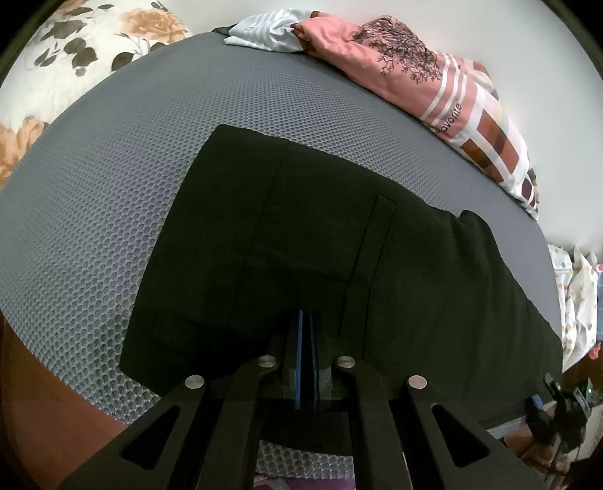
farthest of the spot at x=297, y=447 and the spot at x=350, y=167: The spot at x=350, y=167.
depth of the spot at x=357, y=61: 0.283 meters.
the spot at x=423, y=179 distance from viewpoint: 0.261 meters.
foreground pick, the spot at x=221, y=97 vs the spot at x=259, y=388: The spot at x=259, y=388.
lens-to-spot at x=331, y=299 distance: 0.128 meters.
